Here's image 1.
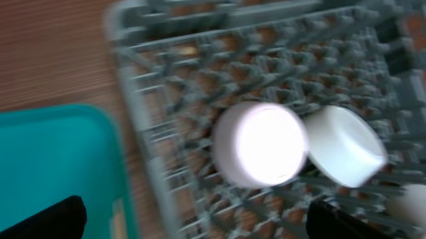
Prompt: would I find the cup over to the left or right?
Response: right

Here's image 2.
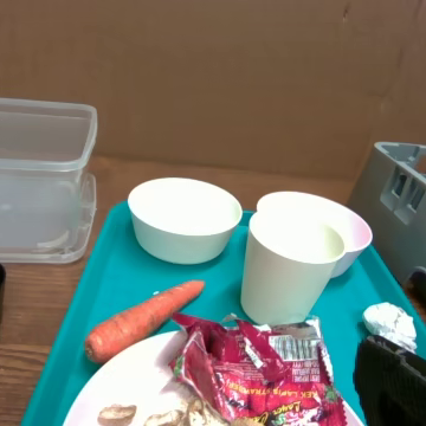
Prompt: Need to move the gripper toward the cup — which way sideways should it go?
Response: right

